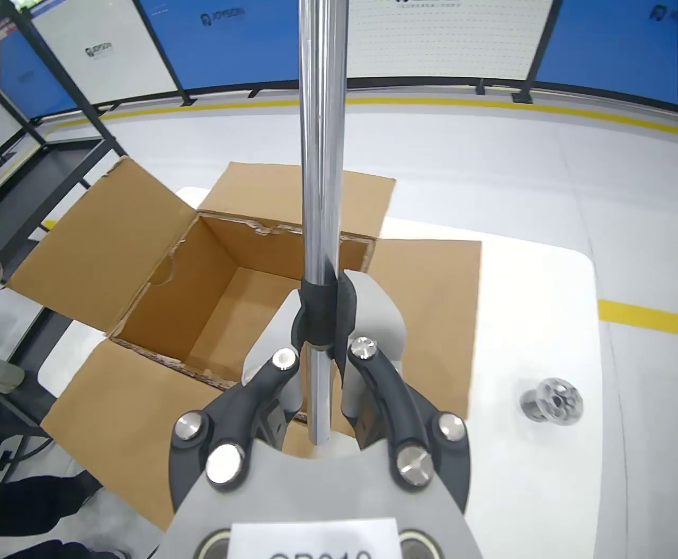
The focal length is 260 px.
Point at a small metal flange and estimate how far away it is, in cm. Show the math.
Position in the image: (552, 401)
Opposite edges: (549, 422), (555, 378)
Apparent span = √((555 - 549)² + (422 - 378)²) = 44 px
Actual span ≈ 5.5 cm
Depth = focal length · actual span / apparent span = 260 · 5.5 / 44 = 32.5 cm
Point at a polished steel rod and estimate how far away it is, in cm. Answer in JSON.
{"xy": [320, 159], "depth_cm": 9.6}
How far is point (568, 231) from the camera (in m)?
1.179
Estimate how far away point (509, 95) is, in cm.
179.9
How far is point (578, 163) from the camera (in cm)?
139.1
